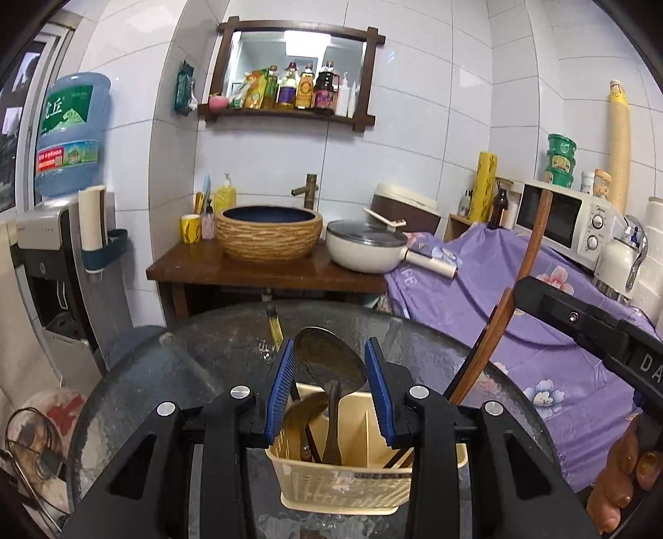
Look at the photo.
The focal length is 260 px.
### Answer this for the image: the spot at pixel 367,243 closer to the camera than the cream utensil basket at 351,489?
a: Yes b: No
b

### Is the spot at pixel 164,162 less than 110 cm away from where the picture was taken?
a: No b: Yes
b

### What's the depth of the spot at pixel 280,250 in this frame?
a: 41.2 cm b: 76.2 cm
b

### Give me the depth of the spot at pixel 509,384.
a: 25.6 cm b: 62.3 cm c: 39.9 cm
c

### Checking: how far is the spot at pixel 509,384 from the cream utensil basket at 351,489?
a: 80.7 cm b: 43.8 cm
b

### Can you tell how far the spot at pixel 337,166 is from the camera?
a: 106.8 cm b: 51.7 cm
a

